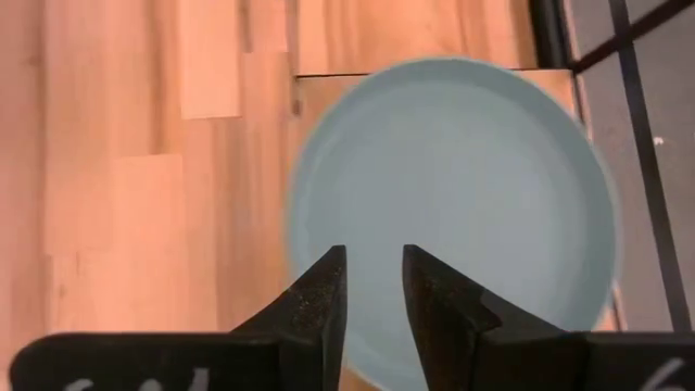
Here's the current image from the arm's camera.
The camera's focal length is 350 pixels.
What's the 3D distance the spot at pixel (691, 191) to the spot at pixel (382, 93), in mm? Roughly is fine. about 313 millimetres
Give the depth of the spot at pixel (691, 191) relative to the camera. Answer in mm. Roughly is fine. about 316 millimetres
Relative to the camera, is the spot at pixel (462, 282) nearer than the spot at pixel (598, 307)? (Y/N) Y
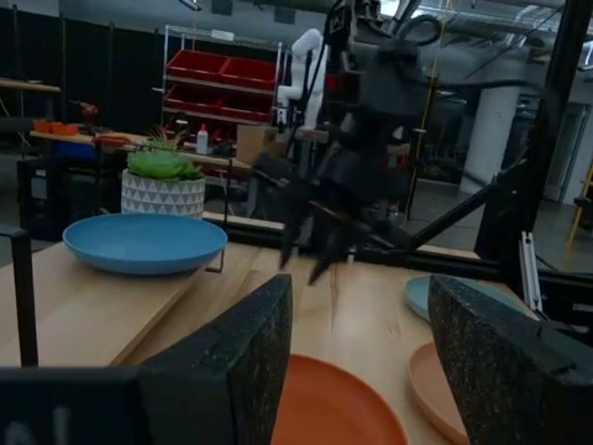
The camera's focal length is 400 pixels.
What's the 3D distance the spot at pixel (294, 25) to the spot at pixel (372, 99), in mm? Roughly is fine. about 4520 millimetres
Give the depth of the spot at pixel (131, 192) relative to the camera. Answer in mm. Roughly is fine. about 640 millimetres
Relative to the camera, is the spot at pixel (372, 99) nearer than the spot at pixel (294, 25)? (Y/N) Y
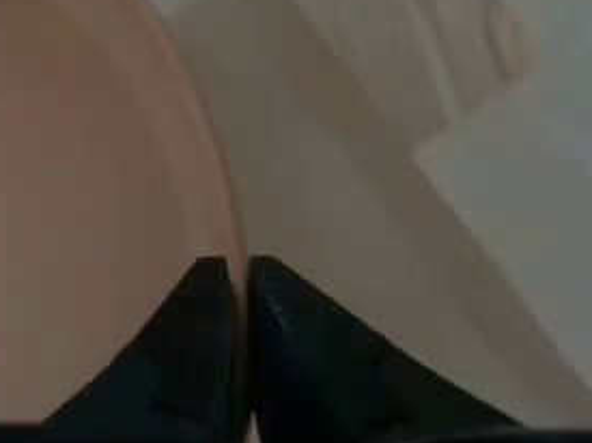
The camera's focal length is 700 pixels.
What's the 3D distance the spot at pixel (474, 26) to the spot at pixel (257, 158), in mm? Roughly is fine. about 70 millimetres
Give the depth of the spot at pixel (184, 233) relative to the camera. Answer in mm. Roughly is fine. about 117 millimetres
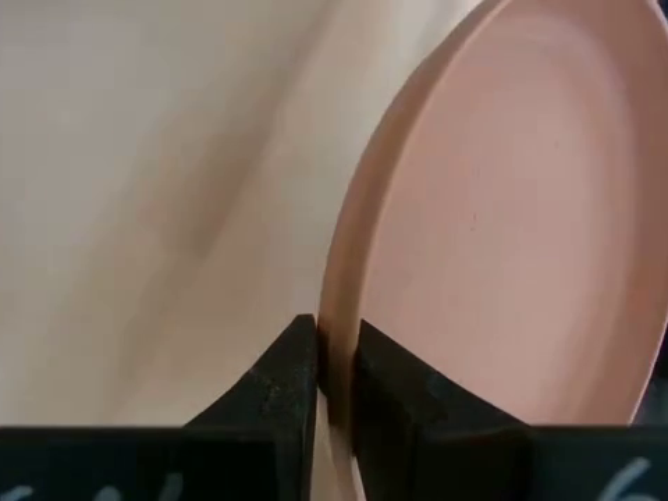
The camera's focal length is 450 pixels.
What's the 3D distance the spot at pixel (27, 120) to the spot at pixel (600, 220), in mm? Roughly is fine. about 220 millimetres
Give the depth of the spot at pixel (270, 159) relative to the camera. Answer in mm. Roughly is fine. about 222 millimetres
